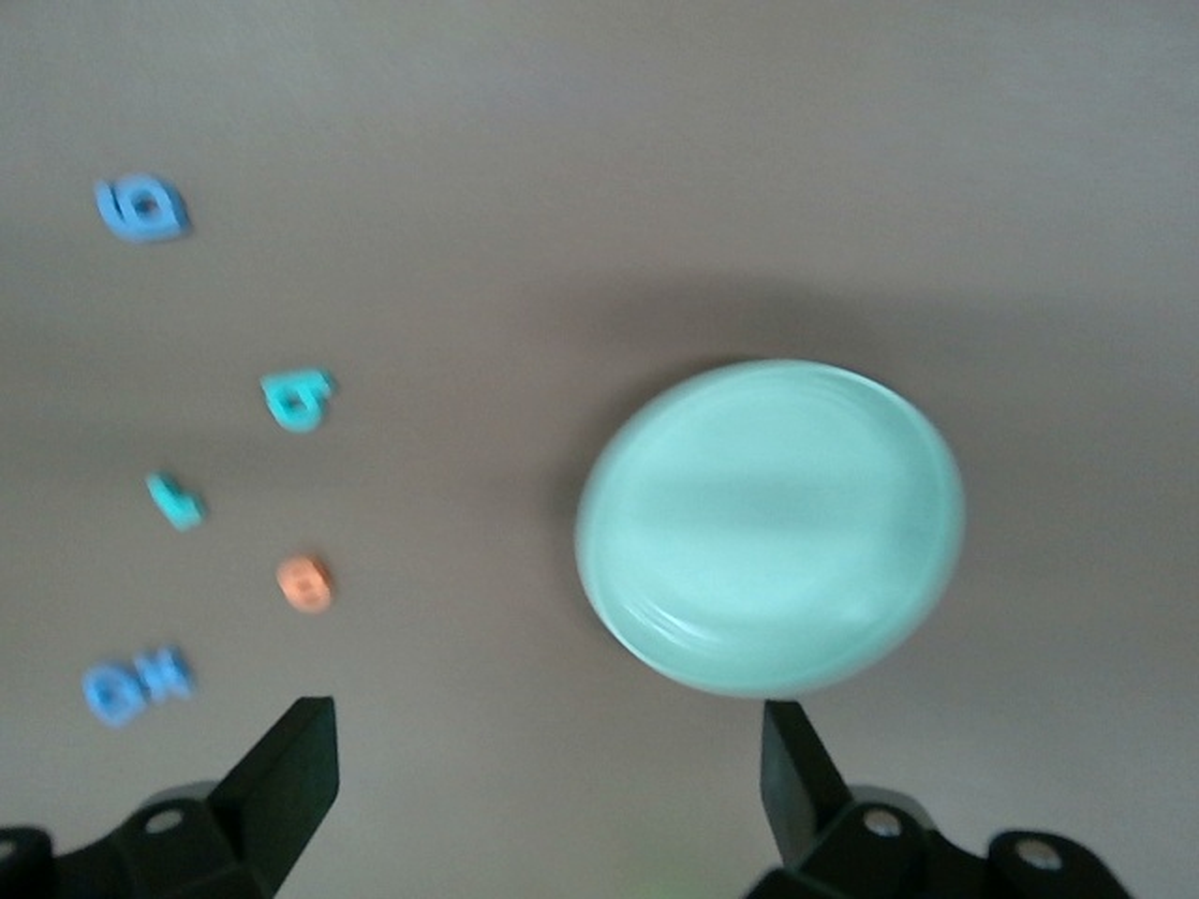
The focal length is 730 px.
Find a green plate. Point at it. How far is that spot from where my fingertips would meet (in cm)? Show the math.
Where the fingertips would meet: at (556, 716), depth ≈ 16.4 cm
Green plate: at (769, 538), depth ≈ 40.3 cm
Ahead = object depth − fingertip depth = 40.3 − 16.4 = 23.9 cm
Right of the fingertips ≈ 10.2 cm
Down from the fingertips ≈ -1.2 cm
Distance = √(ahead² + right² + down²) = √(23.9² + 10.2² + (-1.2)²) = 26.0 cm
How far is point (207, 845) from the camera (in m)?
0.101
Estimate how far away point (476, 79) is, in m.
0.317
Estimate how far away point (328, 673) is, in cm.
43.5
